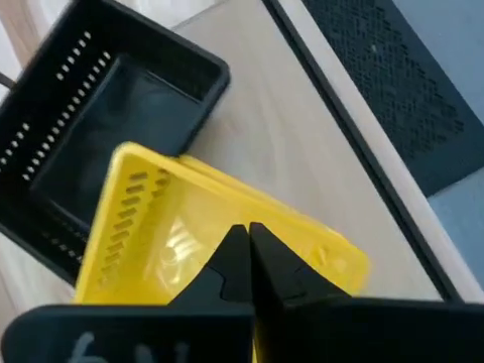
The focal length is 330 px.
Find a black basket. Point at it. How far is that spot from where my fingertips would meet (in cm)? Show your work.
Where the fingertips would meet: pixel (242, 239), depth: about 10.9 cm
Black basket: pixel (120, 84), depth: about 25.5 cm
Forward = object depth - fingertip depth = 25.5 - 10.9 = 14.6 cm
Right of the fingertips: about -8.1 cm
Down from the fingertips: about -9.6 cm
Distance = sqrt(forward^2 + right^2 + down^2) = sqrt(14.6^2 + (-8.1)^2 + (-9.6)^2) = 19.3 cm
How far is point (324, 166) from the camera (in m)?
0.247
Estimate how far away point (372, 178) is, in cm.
24.8
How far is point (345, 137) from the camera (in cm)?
24.8
